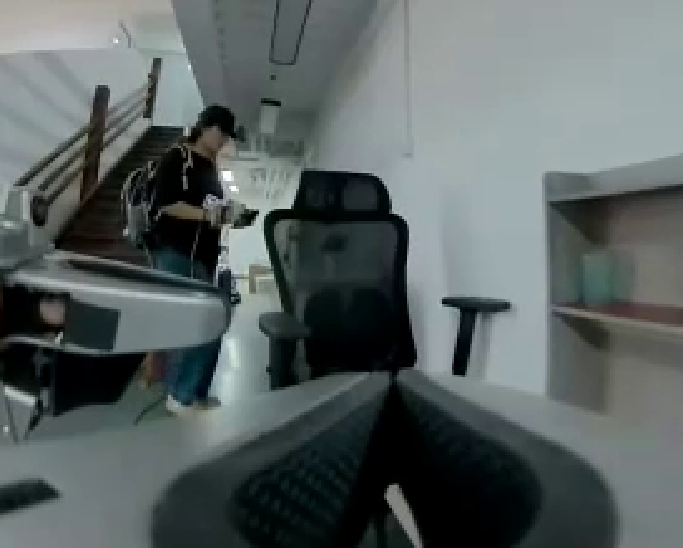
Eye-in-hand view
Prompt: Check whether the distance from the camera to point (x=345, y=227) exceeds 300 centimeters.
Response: no

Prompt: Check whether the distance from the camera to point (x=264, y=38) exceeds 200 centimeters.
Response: yes

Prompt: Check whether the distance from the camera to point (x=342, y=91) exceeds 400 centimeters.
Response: no

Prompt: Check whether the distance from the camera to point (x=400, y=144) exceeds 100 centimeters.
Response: yes

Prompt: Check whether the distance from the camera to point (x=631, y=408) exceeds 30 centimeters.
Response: yes

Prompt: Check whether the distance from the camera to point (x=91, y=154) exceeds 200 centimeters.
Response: yes

